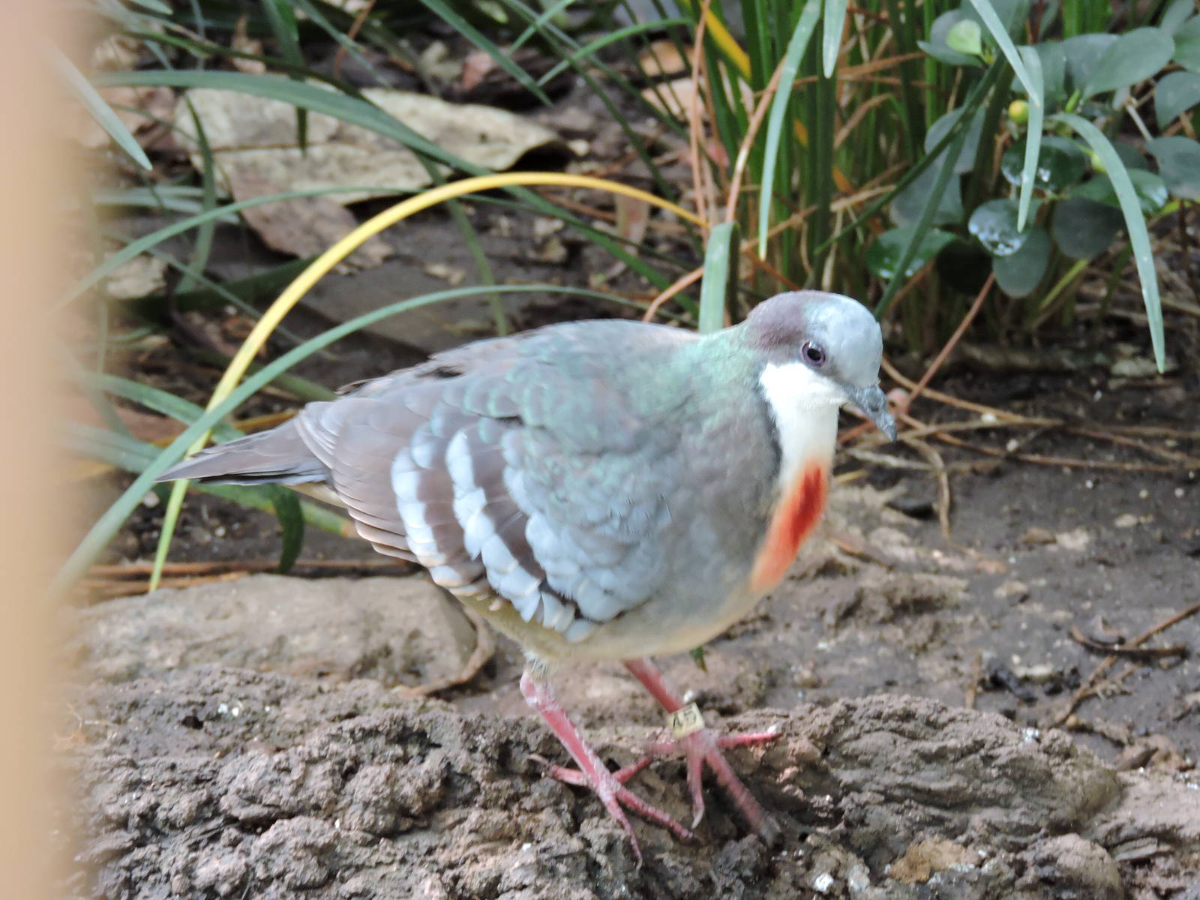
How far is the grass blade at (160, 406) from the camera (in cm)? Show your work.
Opposite edges: (95, 374), (236, 437)
Physical size ≈ 5.7 cm
Apparent size = √((236 - 95)² + (437 - 374)²) = 154 px
Focal length ≈ 5860 px
Distance = focal length · physical size / apparent size = 5860 · 5.7 / 154 = 216.9 cm
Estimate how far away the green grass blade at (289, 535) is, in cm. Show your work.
Opposite edges: (278, 486), (287, 572)
Physical size ≈ 2.9 cm
Apparent size = √((287 - 278)² + (572 - 486)²) = 86 px
Distance = focal length · physical size / apparent size = 5860 · 2.9 / 86 = 197.6 cm
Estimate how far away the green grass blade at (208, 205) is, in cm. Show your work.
Opposite edges: (190, 98), (185, 291)
Physical size ≈ 7.2 cm
Apparent size = √((190 - 185)² + (291 - 98)²) = 193 px
Distance = focal length · physical size / apparent size = 5860 · 7.2 / 193 = 218.6 cm
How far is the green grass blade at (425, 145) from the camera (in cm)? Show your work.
Opposite edges: (116, 77), (702, 221)
Physical size ≈ 22.4 cm
Apparent size = √((702 - 116)² + (221 - 77)²) = 603 px
Distance = focal length · physical size / apparent size = 5860 · 22.4 / 603 = 217.7 cm
